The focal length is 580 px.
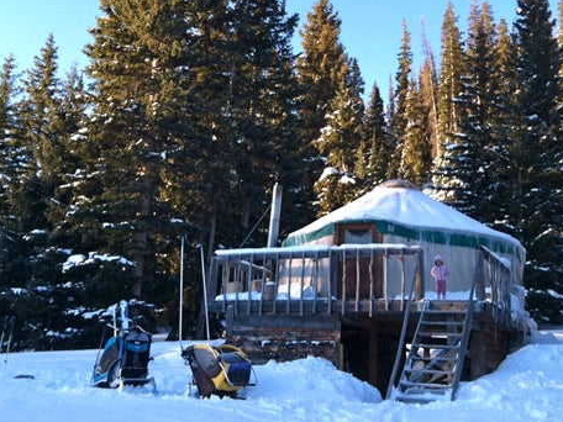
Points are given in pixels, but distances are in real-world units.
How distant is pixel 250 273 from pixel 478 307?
4451mm

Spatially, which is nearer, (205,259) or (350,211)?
(350,211)

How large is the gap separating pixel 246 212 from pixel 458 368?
604 inches

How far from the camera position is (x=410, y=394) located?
27.2 ft

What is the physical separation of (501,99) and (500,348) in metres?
14.2

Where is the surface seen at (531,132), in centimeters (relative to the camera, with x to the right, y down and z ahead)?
(919, -288, 2073)

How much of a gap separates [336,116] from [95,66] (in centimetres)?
1296

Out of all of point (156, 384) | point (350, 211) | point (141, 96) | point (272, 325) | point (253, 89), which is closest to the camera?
point (156, 384)

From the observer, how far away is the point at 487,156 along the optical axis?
22309mm

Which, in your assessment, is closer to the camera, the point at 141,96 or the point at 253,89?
the point at 141,96

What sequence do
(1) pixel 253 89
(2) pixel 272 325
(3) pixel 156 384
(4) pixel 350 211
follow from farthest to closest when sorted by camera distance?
(1) pixel 253 89, (4) pixel 350 211, (2) pixel 272 325, (3) pixel 156 384

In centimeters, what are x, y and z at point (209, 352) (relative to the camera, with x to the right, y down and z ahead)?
(-104, 205, 843)

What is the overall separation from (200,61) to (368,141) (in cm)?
1925

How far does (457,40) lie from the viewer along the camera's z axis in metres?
46.2

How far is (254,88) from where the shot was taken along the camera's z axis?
2340cm

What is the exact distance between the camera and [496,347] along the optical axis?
12.4 m

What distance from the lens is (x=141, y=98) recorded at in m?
19.5

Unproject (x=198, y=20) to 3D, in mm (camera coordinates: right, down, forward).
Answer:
(-3019, -6936, 21098)

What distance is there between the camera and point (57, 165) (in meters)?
21.4

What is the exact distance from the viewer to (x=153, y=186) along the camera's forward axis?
18.8 metres

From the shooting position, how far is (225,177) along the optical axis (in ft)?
66.3

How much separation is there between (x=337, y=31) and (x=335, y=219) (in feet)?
98.1
